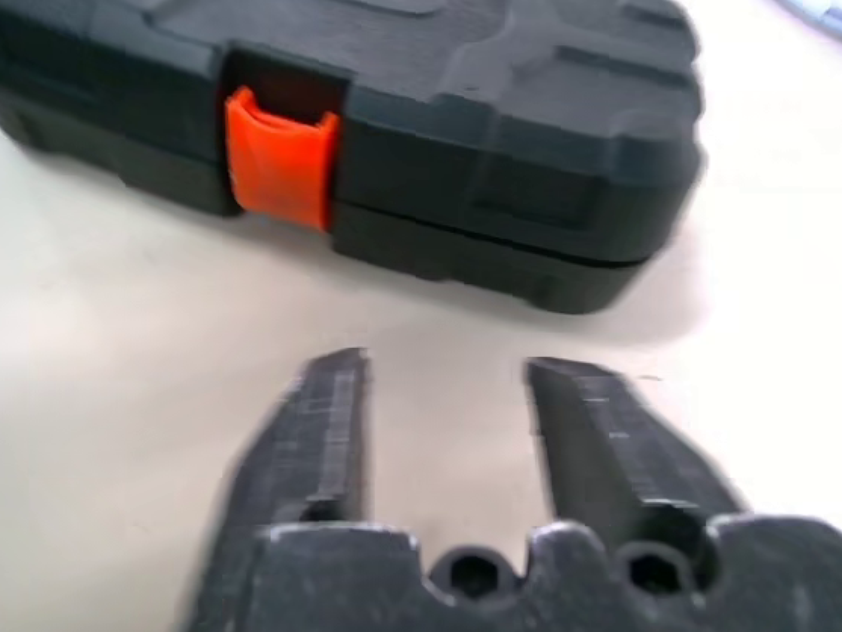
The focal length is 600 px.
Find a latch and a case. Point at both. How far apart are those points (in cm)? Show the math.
Latch: at (281, 159), depth ≈ 16.4 cm
Case: at (461, 100), depth ≈ 15.5 cm
Offset across the image ≈ 5.0 cm
Depth offset = 16.4 − 15.5 = 0.9 cm
Total distance = √(offset across the image² + depth offset²) = √(5.0² + 0.9²) = 5.1 cm
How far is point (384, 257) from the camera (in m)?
0.189
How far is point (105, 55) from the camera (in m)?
0.160
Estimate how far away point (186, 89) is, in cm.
16.0
